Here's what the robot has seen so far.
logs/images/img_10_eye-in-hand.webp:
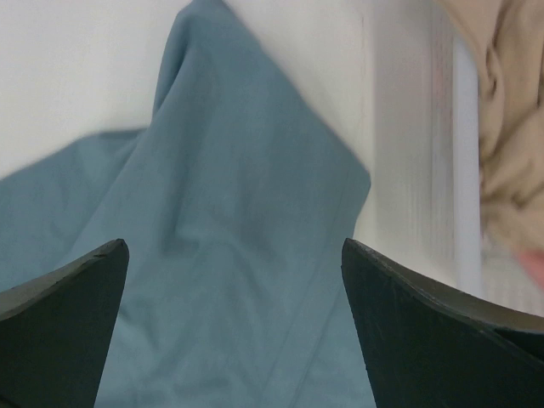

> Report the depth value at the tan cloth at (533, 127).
About 9.0 inches from the camera.
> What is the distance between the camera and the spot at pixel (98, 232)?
Roughly 11.4 inches.
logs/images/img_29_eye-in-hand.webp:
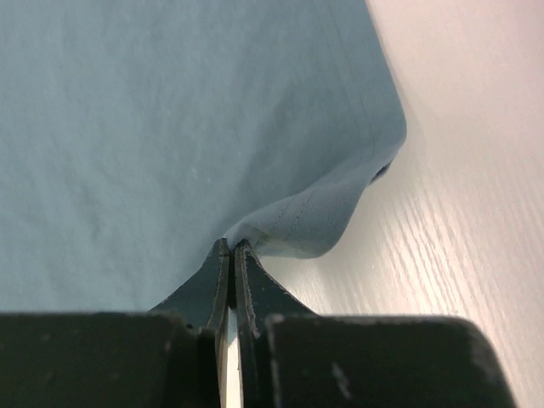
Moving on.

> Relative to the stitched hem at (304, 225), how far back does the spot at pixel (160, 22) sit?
Looks like 1.6 inches.
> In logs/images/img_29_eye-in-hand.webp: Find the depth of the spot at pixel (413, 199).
The depth is 7.3 inches.
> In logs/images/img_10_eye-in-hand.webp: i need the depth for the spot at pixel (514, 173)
Looks like 9.1 inches.
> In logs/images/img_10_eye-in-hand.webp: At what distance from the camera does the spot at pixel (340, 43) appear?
Somewhere near 13.0 inches.
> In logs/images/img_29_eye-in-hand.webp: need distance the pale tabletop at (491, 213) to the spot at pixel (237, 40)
Looks like 6.1 inches.
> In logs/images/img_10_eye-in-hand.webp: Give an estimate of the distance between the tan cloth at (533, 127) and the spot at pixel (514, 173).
approx 1.1 inches
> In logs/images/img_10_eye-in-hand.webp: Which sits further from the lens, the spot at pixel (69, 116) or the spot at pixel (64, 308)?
The spot at pixel (69, 116), I'd say.
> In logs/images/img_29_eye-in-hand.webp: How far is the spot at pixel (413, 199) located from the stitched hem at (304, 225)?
My estimate is 2.2 inches.
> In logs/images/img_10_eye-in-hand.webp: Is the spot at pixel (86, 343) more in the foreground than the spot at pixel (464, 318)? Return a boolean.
false
